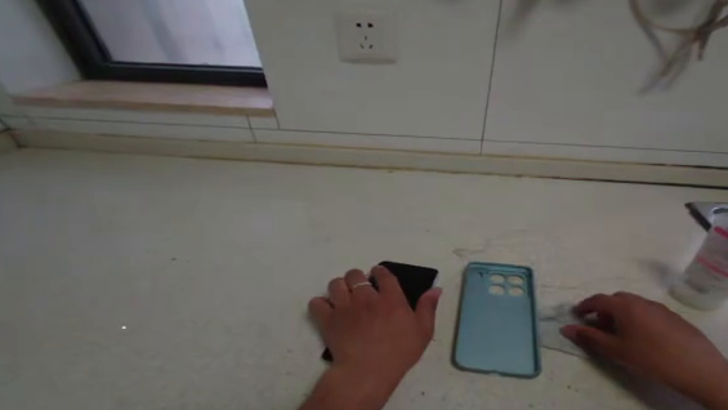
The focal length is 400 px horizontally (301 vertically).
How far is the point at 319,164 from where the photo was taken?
79.4cm

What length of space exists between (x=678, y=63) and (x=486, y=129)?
11.72 inches

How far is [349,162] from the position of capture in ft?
2.524

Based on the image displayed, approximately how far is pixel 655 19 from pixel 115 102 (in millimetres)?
908

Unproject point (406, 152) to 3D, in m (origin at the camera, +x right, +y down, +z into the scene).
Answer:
(0.080, -0.127, 0.727)

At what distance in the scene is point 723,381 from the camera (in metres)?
0.240

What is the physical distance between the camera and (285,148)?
2.583 feet

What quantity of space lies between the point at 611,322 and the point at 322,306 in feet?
0.868

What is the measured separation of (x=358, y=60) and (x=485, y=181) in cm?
33.2

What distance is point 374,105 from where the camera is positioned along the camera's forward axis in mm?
675

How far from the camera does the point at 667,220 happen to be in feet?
1.737

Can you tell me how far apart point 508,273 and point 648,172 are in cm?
41.0

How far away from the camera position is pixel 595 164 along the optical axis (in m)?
0.641

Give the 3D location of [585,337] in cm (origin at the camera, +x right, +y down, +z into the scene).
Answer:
(20.6, 16.4, 34.3)

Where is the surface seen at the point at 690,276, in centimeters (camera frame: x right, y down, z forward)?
(34.2, 10.1, 37.0)

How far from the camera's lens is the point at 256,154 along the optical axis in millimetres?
817

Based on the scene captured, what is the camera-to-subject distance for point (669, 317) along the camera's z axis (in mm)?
296
